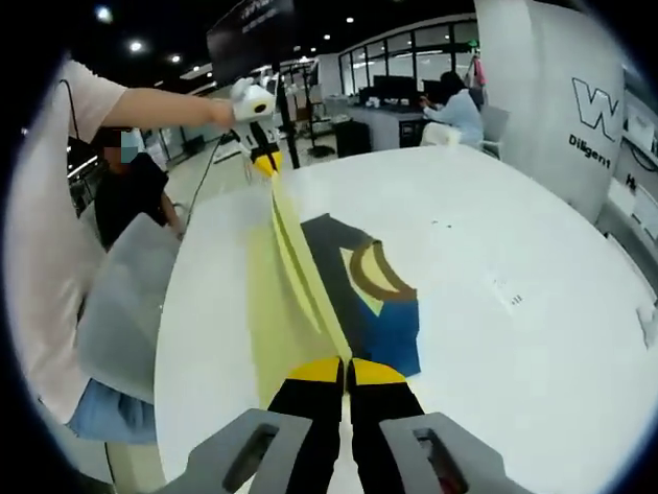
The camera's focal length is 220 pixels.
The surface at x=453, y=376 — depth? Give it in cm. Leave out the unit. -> 19.6
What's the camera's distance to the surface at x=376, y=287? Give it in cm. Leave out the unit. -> 31.5
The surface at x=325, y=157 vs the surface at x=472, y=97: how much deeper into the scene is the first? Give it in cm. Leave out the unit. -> 169.6
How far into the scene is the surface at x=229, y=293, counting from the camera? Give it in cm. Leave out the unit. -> 35.0
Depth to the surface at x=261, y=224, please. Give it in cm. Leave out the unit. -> 50.2
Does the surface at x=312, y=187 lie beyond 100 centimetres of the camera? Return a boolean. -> False
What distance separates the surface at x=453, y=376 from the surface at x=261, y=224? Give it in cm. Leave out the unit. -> 47.7
